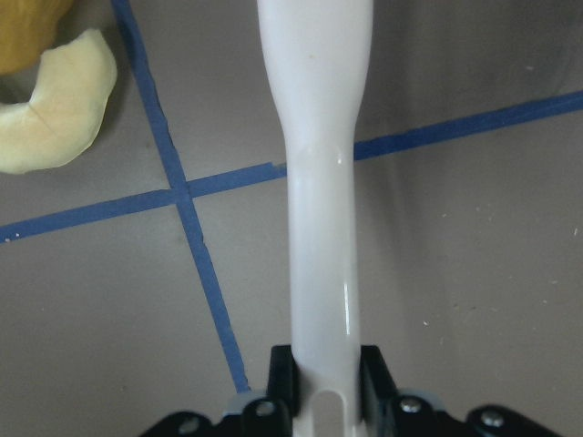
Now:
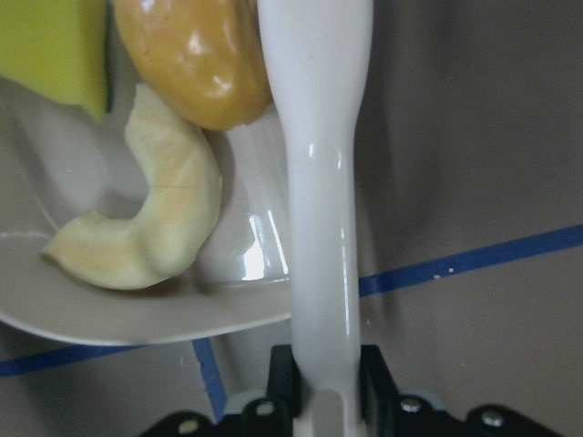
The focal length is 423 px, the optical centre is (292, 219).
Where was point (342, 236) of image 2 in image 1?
moved
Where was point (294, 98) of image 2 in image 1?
moved
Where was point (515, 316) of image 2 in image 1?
[76, 272]
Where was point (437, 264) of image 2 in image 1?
[7, 230]
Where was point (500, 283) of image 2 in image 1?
[59, 246]
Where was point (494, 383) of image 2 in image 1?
[71, 323]
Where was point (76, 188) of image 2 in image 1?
out of view
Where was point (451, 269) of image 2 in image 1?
[19, 234]
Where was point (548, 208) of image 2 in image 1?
[84, 186]
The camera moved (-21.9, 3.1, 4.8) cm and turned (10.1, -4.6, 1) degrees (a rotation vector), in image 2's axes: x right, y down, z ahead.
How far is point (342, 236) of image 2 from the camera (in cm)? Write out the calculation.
In image 1: it moved, so can't triangulate
Estimated depth ≈ 13.8 cm
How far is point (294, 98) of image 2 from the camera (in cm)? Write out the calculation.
In image 1: it moved, so can't triangulate
Estimated depth ≈ 13.8 cm
